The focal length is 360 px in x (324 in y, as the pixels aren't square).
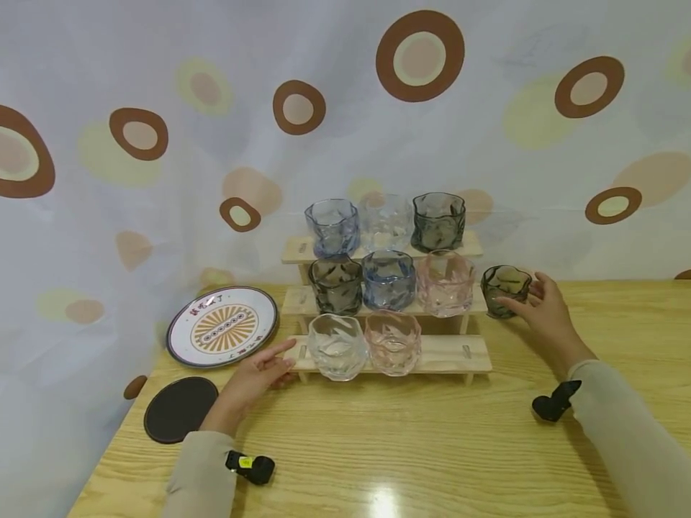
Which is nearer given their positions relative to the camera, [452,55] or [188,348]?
[452,55]

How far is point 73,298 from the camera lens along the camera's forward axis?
0.46 m

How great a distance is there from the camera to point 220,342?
24.66 inches

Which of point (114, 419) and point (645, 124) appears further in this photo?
point (114, 419)

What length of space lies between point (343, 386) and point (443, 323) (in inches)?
9.94

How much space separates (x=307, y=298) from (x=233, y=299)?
217 millimetres

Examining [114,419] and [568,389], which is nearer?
[568,389]

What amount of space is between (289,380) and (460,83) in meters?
0.51

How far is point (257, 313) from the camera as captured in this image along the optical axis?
666mm

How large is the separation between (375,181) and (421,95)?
139mm

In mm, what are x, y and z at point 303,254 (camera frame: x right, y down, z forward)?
(-65, -8, 552)

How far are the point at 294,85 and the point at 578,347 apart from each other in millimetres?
522

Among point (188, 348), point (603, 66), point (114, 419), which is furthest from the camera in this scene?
point (188, 348)

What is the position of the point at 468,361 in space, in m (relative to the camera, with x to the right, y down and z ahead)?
(0.172, 0.159, 0.499)

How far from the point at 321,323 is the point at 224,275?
0.29 metres

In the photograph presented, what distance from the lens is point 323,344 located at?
1.717 ft

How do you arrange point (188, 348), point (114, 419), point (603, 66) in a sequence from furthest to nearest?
point (188, 348) > point (114, 419) > point (603, 66)

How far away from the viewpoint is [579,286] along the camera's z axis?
25.06 inches

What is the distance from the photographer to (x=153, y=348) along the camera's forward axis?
606 millimetres

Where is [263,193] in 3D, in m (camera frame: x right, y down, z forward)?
(-0.131, -0.115, 0.570)

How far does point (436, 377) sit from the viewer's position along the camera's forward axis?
53.2 centimetres

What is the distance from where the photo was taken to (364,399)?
513mm

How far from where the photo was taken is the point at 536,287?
60.1 cm
